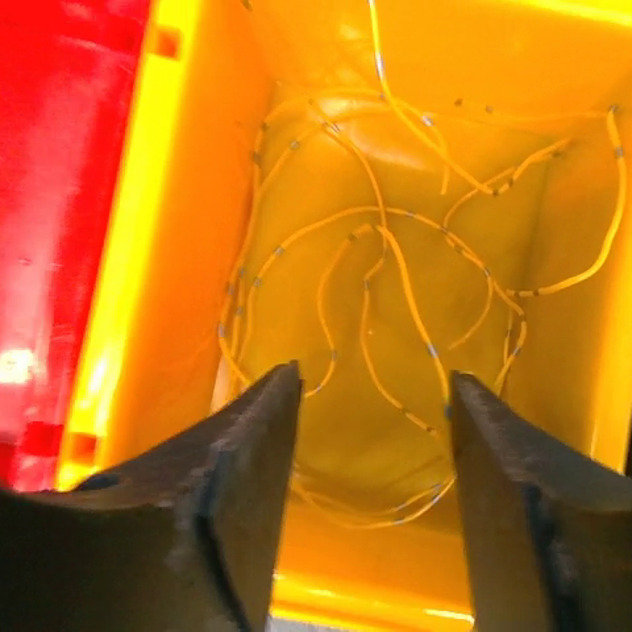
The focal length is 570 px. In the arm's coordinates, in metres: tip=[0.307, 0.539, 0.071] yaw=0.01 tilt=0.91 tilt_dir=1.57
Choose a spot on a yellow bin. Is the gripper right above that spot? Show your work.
Yellow bin: at (398, 229)
Spot straight below the gripper: (373, 370)
Error right in the picture: about 0.008 m
Error up in the picture: about 0.048 m
Picture right, in the arm's axes = (cos(yaw), sin(yaw)) = (cos(0.01), sin(0.01)) = (1.000, 0.010)
Picture up, in the arm's axes = (-sin(yaw), cos(yaw)) = (-0.010, 1.000)
Move = error right * picture right + error up * picture up = 0.008 * (1.000, 0.010) + 0.048 * (-0.010, 1.000) = (0.008, 0.048) m
Goal = tip + move = (0.307, 0.539) + (0.008, 0.048) = (0.315, 0.587) m
Distance to move = sqrt(0.008^2 + 0.048^2) = 0.049 m
Lined up (within 0.02 m)? 0.049 >= 0.02, so no
